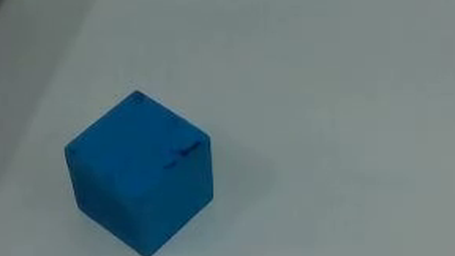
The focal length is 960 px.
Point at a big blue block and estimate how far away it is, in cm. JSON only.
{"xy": [138, 166], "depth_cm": 43.9}
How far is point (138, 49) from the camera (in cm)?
56.3
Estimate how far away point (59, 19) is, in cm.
58.1
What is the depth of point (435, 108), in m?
0.528
